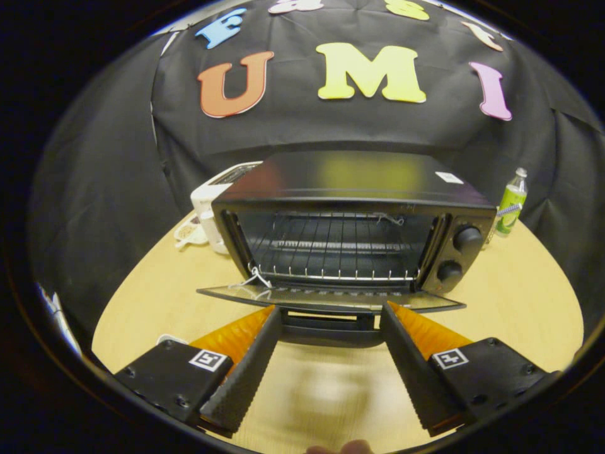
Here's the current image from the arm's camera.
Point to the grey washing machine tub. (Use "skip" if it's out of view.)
skip
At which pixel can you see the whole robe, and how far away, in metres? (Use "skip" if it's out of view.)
skip
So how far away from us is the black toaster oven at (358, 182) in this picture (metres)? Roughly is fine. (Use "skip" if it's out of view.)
0.22 m.
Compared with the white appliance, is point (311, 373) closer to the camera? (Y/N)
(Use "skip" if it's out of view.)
Y.
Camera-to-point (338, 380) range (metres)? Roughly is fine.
0.18 m.
